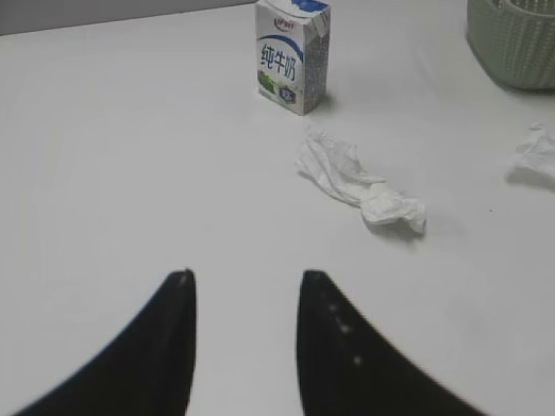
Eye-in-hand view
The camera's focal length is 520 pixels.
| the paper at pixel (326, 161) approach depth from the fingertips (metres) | 0.36 |
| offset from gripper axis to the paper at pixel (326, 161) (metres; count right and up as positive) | +0.08, -0.09 |
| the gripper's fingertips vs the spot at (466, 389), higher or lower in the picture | higher |
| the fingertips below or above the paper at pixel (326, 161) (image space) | below |
